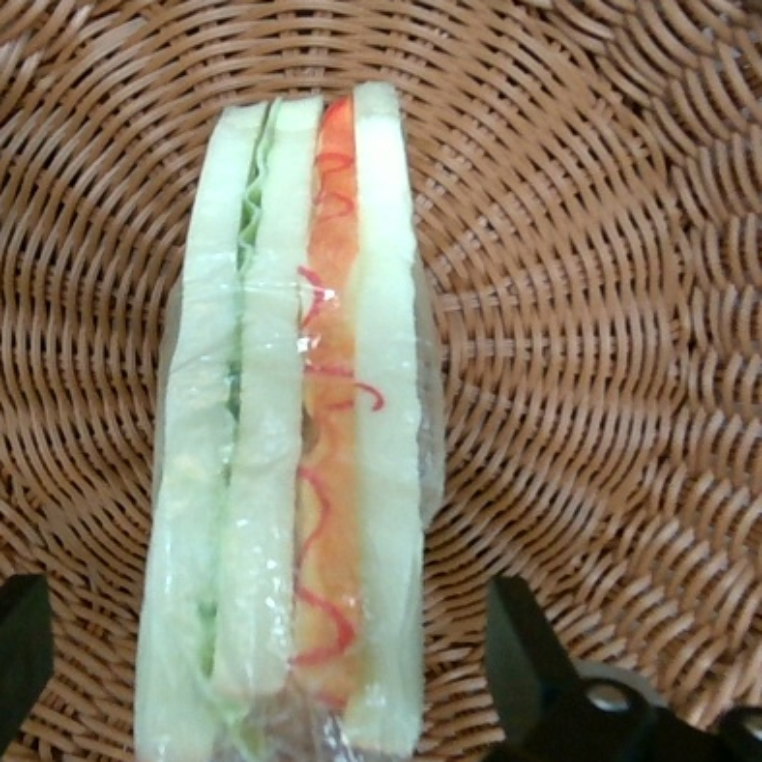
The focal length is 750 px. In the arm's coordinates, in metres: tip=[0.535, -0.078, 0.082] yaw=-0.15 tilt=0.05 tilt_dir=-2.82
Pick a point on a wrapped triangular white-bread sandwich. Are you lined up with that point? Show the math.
Wrapped triangular white-bread sandwich: at (287, 436)
Where the gripper would land: (274, 588)
Gap right in the image ≈ 0.005 m
Gap up in the image ≈ 0.040 m
Image right, in the arm's axes = (cos(yaw), sin(yaw)) = (cos(-0.15), sin(-0.15)) = (0.989, -0.149)
Image up, in the arm's axes = (-sin(yaw), cos(yaw)) = (0.149, 0.989)
Move = gap right × image right + gap up × image up = 0.005 × (0.989, -0.149) + 0.040 × (0.149, 0.989) = (0.011, 0.039) m
Goal = tip + move = (0.535, -0.078) + (0.011, 0.039) = (0.546, -0.039) m
Length of the move = √(0.011² + 0.039²) = 0.041 m
Lined up (within 0.02 m)? 0.041 ≥ 0.02, so no
